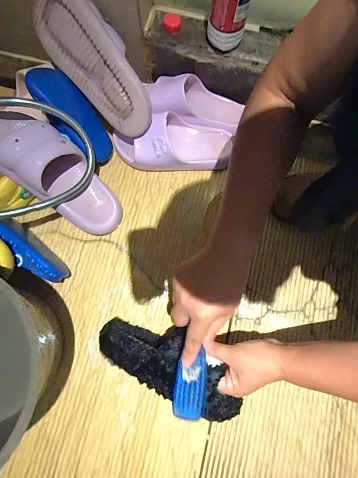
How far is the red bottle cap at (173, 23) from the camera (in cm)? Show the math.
Endpoints: (172, 12), (172, 33)
Real span ≈ 3.9 cm
Span in the image = 33 - 12 = 21 px
Focal length ≈ 260 px
Distance from the camera = focal length · real span / span in the image = 260 · 3.9 / 21 = 48.3 cm
